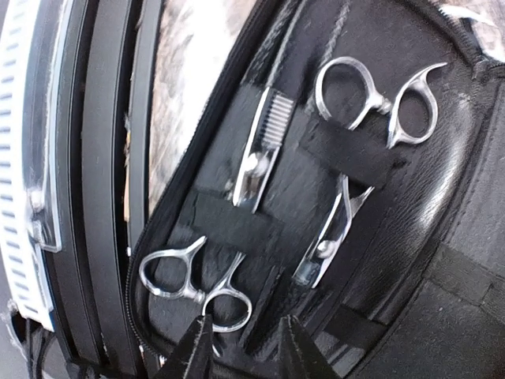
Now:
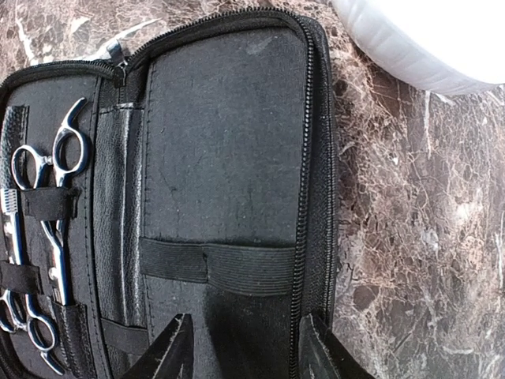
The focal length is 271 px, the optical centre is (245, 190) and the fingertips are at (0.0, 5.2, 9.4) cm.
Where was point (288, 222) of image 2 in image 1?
out of view
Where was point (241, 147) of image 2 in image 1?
out of view
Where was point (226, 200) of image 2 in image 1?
out of view
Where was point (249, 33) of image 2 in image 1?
out of view
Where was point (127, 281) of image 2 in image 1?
[403, 279]
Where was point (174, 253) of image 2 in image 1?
[467, 271]
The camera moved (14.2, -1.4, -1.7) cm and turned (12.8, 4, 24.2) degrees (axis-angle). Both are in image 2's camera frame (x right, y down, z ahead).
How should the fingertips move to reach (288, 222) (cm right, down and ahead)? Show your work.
In image 1: out of view, so can't triangulate
Depth by eye ≈ 10.1 cm
Right of the camera = (x − centre x) × depth / focal length = (288 − 245) × 10.1 / 271 = 1.6 cm
Down from the camera = (y − centre y) × depth / focal length = (222 − 190) × 10.1 / 271 = 1.2 cm
From the fingertips = (right, down, depth) − fingertips = (1.6, 1.2, 10.1) − (0.0, 5.2, 9.4) = (1.6, -4.0, 0.7) cm
Between the fingers? no
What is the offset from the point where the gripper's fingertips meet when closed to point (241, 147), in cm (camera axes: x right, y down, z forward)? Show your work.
In image 1: out of view, so can't triangulate
Depth by eye ≈ 10.9 cm
Right of the camera = (x − centre x) × depth / focal length = (241 − 245) × 10.9 / 271 = -0.2 cm
Down from the camera = (y − centre y) × depth / focal length = (147 − 190) × 10.9 / 271 = -1.7 cm
From the fingertips = (right, down, depth) − fingertips = (-0.2, -1.7, 10.9) − (0.0, 5.2, 9.4) = (-0.2, -6.9, 1.5) cm
Between the fingers? no
